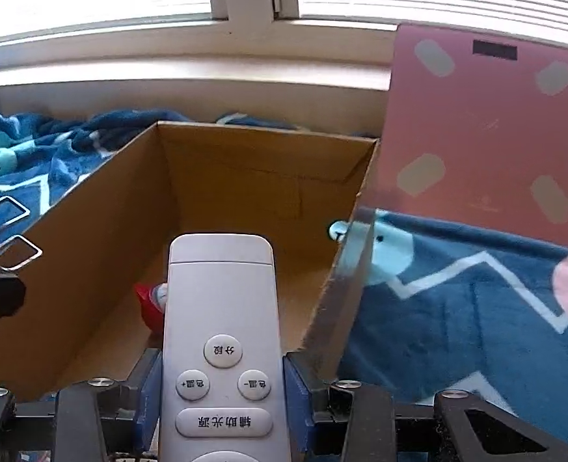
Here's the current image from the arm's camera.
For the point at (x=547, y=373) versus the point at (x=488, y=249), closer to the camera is the point at (x=547, y=373).
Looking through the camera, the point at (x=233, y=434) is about 11.8 centimeters away.
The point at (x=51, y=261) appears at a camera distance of 33.8 centimeters.
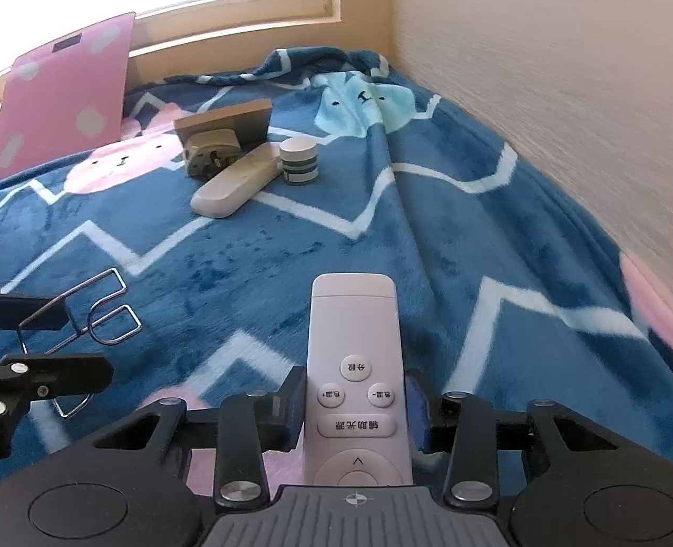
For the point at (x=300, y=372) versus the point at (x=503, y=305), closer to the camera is the point at (x=300, y=372).
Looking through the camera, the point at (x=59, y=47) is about 44.8 centimeters away.
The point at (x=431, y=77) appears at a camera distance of 42.5 centimeters.
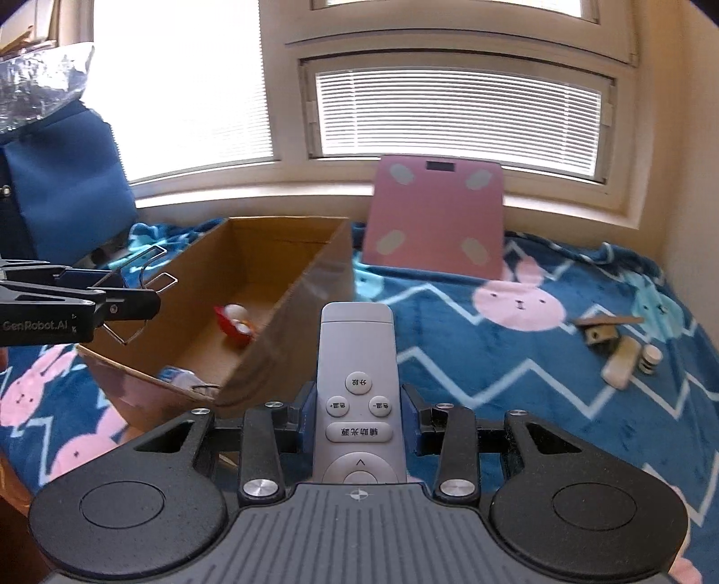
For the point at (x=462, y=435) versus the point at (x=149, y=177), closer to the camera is the point at (x=462, y=435).
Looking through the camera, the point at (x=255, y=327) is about 48.3 centimeters away.
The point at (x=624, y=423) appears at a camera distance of 28.6 centimeters.
